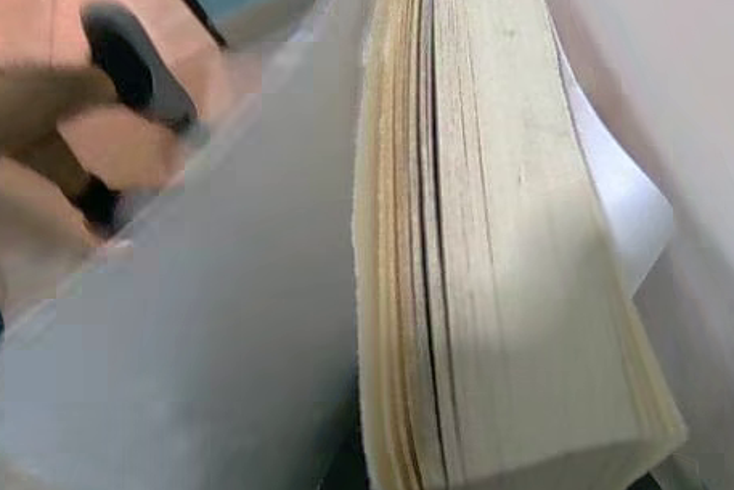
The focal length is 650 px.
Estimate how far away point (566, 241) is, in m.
0.067
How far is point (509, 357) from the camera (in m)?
0.061
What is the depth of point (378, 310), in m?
0.063
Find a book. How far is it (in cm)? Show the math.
Position in the image: (498, 273)
Opposite edges: (356, 271), (600, 202)
Apparent span = sqrt((600 - 356)**2 + (271 - 202)**2) = 254 px
True span ~ 2.7 cm
Distance = focal length * true span / apparent span = 650 * 2.7 / 254 = 6.9 cm
